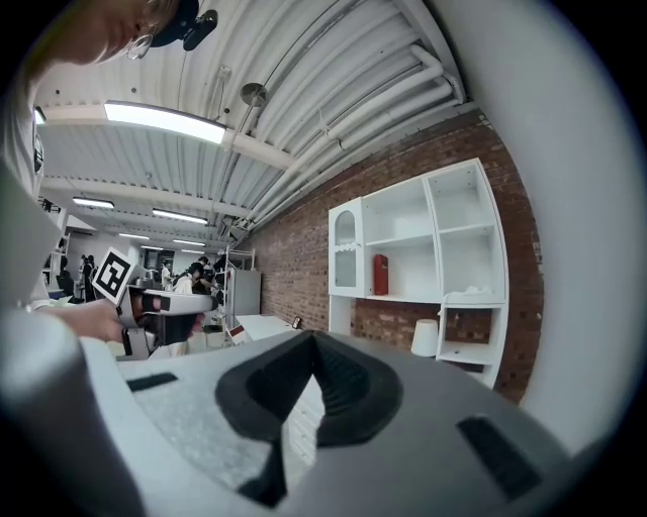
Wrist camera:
(1) Which one is closer to the lens, the point at (269, 261) or the point at (361, 187), in this image? Use a full sentence.
Solution: When the point at (269, 261) and the point at (361, 187) are compared by distance to the camera, the closer is the point at (361, 187).
(2) Which one is closer to the lens, the point at (452, 225) or the point at (291, 146), in this image? Use a full sentence.
Solution: When the point at (452, 225) and the point at (291, 146) are compared by distance to the camera, the closer is the point at (452, 225).
(3) Which one is closer to the lens, the point at (388, 212) or the point at (238, 199), in this image? Use a full sentence.
Solution: When the point at (388, 212) and the point at (238, 199) are compared by distance to the camera, the closer is the point at (388, 212).
(4) How distant is the point at (388, 212) from the point at (291, 146)? Use a full sentence.
Solution: The direct distance between the point at (291, 146) and the point at (388, 212) works out to 1.42 meters.
(5) Where along the depth axis is the point at (429, 180), counting from the camera? Use a full sentence.
Solution: In this image, the depth of the point at (429, 180) is roughly 0.65 meters.
(6) Any idea how far the point at (452, 225) is from the point at (429, 180)? Use a full sentence.
Solution: In the real scene, the point at (452, 225) and the point at (429, 180) are separated by 0.31 meters, point to point.
